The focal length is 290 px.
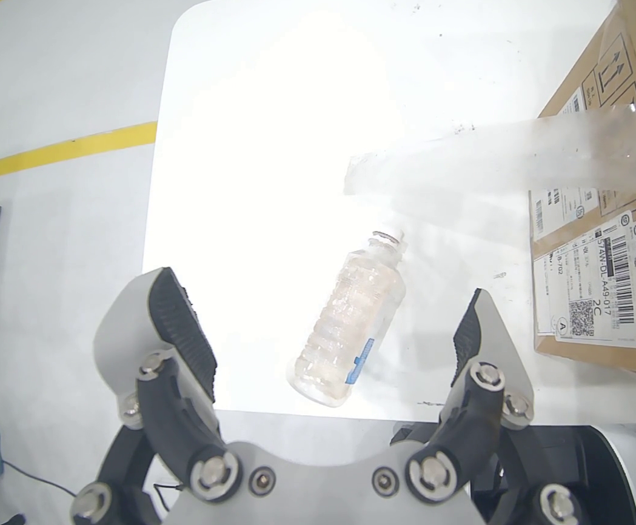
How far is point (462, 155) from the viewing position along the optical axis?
323 millimetres

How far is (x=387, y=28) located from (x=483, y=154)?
217 mm

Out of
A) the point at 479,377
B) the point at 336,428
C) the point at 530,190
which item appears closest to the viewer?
the point at 479,377

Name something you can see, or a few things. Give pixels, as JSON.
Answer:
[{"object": "clear plastic bag", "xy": [496, 148]}, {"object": "clear plastic bottle", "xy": [345, 330]}]

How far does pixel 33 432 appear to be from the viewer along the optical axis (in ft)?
3.493

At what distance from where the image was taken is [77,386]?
3.467ft

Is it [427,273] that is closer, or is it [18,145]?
[427,273]

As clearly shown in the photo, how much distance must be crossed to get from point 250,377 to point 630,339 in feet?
1.082

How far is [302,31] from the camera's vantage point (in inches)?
15.82

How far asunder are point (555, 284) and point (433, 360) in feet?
0.431

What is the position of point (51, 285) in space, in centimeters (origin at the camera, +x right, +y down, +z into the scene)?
(-109.8, 9.4, 116.7)

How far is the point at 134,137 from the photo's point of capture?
3.985 feet

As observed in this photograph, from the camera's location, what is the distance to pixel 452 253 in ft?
1.009

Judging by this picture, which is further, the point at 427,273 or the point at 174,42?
the point at 174,42

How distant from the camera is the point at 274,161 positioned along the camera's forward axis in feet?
1.224

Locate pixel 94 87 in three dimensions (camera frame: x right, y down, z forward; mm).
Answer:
(-1032, -807, 1325)

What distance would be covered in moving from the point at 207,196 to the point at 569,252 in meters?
0.391

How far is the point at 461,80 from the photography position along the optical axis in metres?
0.340
